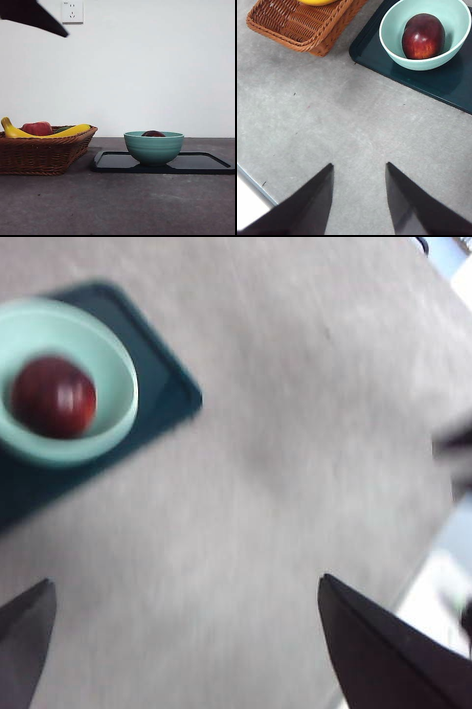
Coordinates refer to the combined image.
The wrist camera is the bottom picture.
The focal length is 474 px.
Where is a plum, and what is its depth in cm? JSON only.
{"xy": [53, 397], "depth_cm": 33.4}
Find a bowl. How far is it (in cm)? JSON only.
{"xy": [112, 366], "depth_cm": 38.5}
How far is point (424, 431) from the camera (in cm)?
59.1
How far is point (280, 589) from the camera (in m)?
0.41
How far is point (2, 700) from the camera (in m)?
0.10
